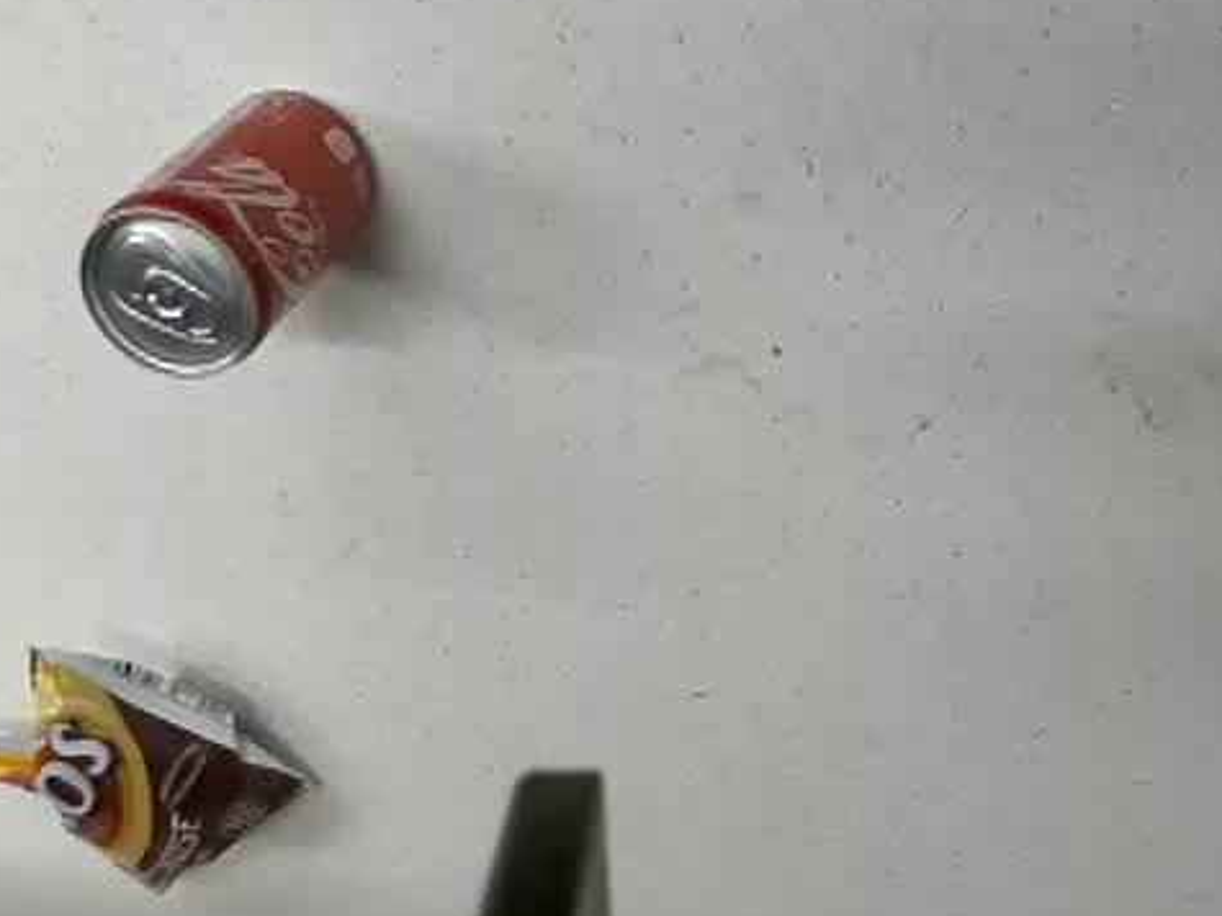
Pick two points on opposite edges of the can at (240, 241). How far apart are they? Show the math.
Actual span ~ 5.2 cm
Endpoints: (164, 165), (297, 298)
Apparent span = sqrt((297 - 164)**2 + (298 - 165)**2) = 188 px
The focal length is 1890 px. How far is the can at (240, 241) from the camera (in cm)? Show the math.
Distance from the camera = focal length * actual span / apparent span = 1890 * 5.2 / 188 = 52.3 cm
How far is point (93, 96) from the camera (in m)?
0.635
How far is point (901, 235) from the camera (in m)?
0.607
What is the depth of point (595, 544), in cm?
69.7
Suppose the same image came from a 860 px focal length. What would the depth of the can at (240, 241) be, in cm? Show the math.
Distance from the camera = focal length * actual span / apparent span = 860 * 5.2 / 188 = 23.8 cm
